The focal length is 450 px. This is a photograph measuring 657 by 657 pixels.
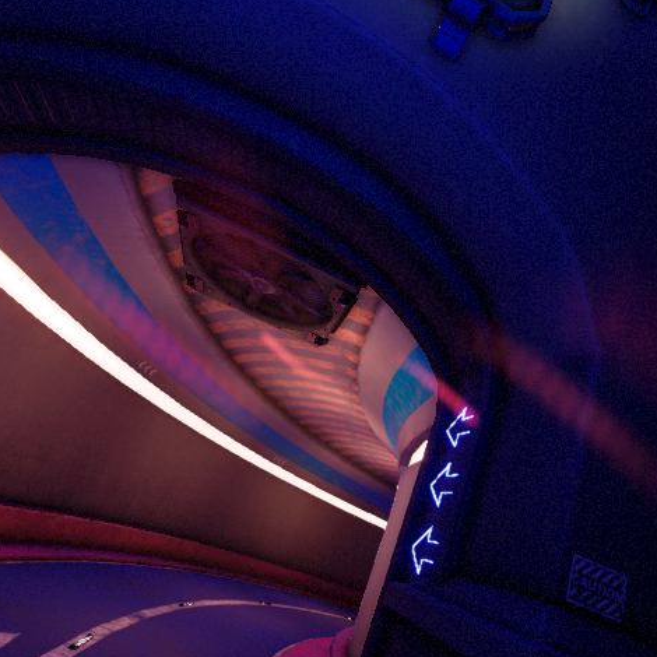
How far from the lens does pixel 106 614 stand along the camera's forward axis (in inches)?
540

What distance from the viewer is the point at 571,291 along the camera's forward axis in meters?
7.56

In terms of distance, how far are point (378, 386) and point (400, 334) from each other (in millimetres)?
4795

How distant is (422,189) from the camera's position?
9837mm

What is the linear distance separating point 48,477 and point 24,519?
189 centimetres

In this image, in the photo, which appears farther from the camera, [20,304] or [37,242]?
[20,304]

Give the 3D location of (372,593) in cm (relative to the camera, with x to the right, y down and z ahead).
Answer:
(138, 827, 1311)

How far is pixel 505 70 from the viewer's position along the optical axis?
8624mm

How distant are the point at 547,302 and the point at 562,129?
3234 millimetres

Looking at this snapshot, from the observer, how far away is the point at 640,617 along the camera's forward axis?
544 centimetres

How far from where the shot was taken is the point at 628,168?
8551mm

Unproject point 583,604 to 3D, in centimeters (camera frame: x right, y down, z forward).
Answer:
(334, 362, 534)

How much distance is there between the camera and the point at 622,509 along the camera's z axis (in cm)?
596

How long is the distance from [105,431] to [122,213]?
12413 millimetres

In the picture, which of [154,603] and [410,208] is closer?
[410,208]

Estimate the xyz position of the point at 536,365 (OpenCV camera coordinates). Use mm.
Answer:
(3972, 732, 8282)

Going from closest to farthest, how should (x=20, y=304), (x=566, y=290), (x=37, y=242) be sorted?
(x=566, y=290), (x=37, y=242), (x=20, y=304)

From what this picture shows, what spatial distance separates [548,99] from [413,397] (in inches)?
363

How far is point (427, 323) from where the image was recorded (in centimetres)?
1168

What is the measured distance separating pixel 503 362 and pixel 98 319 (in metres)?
16.3

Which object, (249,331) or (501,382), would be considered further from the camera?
(249,331)

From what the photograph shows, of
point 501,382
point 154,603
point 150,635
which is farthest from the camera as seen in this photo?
point 154,603

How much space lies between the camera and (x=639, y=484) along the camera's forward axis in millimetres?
6164
